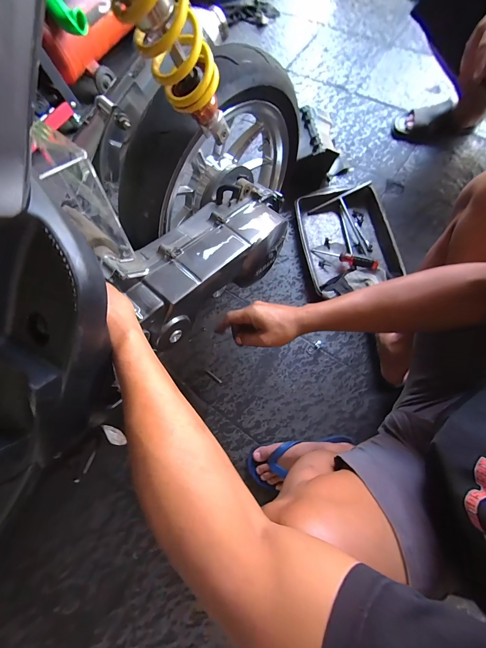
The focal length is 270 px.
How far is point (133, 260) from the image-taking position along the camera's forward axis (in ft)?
1.334

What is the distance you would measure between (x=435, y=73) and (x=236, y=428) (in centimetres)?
133.8

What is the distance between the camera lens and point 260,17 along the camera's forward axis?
1.097 m

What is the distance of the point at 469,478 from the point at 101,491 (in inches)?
30.81

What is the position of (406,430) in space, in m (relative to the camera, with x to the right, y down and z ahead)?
(0.268, 0.175, 0.437)

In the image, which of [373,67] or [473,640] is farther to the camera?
[373,67]

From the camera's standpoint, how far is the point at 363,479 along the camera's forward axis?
31.9 centimetres

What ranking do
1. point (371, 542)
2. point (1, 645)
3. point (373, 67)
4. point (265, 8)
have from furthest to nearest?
1. point (265, 8)
2. point (373, 67)
3. point (1, 645)
4. point (371, 542)

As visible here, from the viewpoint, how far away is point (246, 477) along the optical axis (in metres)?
0.647

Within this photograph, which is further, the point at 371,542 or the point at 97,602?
the point at 97,602

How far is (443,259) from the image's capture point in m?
0.443

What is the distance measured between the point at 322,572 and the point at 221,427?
545 mm

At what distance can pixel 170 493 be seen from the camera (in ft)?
0.688

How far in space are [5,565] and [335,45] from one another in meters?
1.883

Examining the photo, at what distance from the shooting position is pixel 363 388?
688mm

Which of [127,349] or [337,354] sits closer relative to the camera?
[127,349]

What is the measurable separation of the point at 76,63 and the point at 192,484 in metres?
1.438

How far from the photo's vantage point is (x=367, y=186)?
0.798 m

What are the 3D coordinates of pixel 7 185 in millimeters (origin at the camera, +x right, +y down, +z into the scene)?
(-151, -89, 171)

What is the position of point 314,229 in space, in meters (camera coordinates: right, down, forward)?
(0.219, -0.290, 0.820)

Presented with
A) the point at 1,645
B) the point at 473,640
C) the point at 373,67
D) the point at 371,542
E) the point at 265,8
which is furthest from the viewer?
the point at 265,8

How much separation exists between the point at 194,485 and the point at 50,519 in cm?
67.8

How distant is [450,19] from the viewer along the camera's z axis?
0.589 meters
